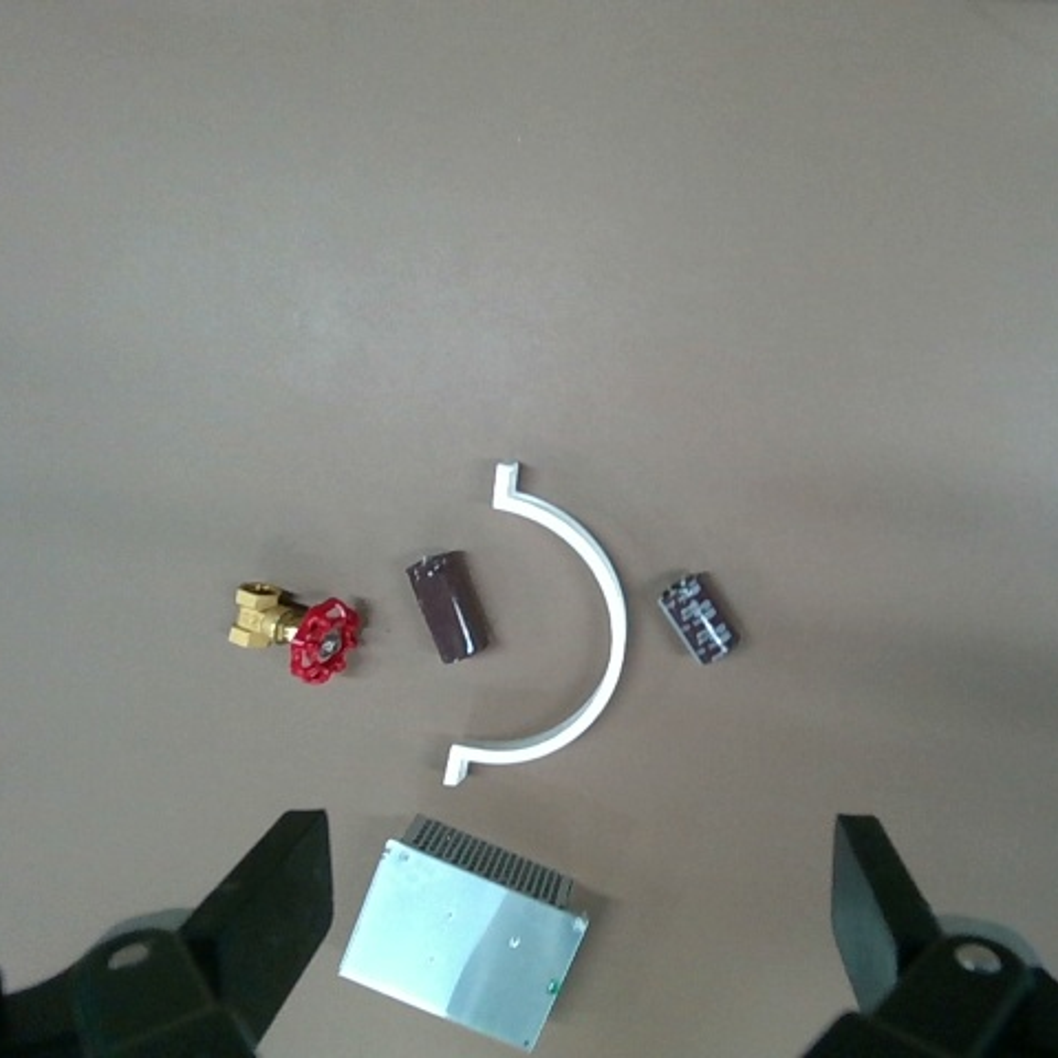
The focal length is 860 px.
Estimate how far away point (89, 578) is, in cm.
53.4
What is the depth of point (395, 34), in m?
0.48
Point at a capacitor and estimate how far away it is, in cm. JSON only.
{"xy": [446, 607], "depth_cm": 50.3}
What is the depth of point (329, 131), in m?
0.49
